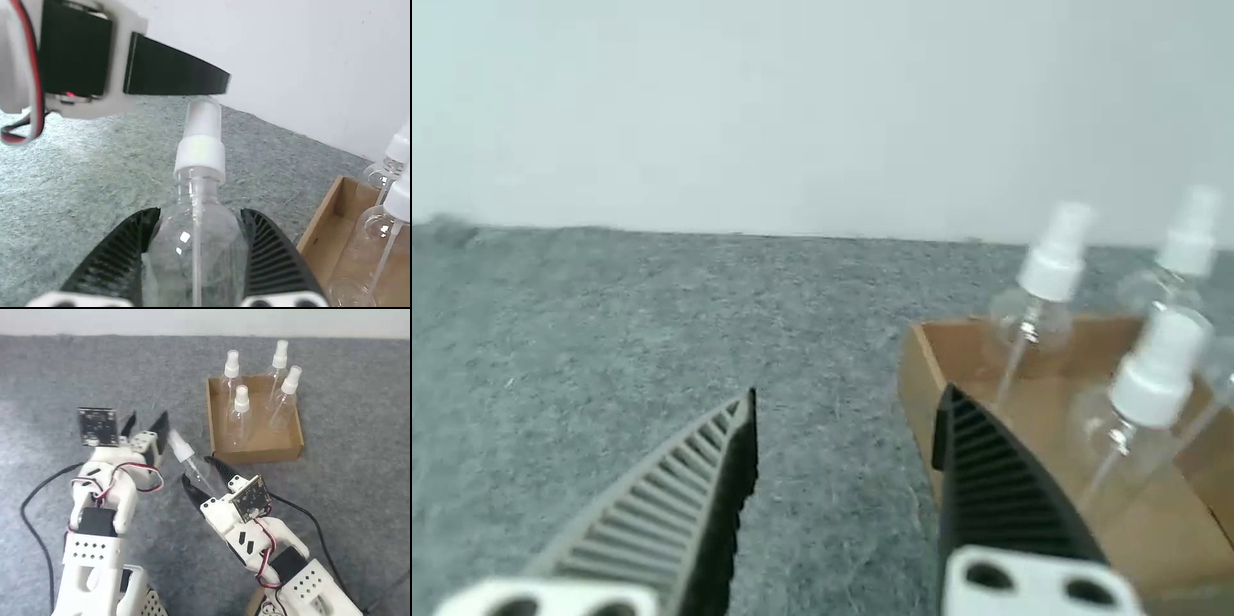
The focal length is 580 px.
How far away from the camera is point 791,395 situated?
33.7 centimetres

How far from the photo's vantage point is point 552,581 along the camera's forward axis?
74mm

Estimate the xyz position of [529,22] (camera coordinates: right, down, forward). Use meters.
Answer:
(-0.173, -0.170, 0.344)

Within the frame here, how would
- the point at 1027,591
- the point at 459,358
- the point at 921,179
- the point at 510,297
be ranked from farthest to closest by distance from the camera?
the point at 921,179
the point at 510,297
the point at 459,358
the point at 1027,591

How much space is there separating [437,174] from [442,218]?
0.114 ft

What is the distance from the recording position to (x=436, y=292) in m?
0.37

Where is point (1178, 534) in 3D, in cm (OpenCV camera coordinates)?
(18.2, 11.5, 29.6)

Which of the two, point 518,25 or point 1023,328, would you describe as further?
point 518,25

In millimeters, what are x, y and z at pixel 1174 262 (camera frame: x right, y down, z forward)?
(170, -23, 281)

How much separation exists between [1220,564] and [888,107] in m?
0.33

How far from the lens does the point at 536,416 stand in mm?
309

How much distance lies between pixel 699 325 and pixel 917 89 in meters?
0.22

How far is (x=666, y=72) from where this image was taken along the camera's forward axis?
0.37 meters

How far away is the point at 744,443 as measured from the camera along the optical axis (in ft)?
0.37

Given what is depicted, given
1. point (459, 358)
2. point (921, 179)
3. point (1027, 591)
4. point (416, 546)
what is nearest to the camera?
point (1027, 591)

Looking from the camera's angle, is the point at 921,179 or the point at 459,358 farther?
the point at 921,179

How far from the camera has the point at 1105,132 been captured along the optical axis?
1.407 ft

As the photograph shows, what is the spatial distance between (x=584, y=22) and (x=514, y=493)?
268 millimetres

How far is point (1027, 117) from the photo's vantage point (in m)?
0.41

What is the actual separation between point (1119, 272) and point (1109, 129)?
0.368ft

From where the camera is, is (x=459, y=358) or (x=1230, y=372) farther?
(x=459, y=358)

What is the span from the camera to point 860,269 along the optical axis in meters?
0.43

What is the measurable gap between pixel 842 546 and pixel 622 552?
8.34 inches
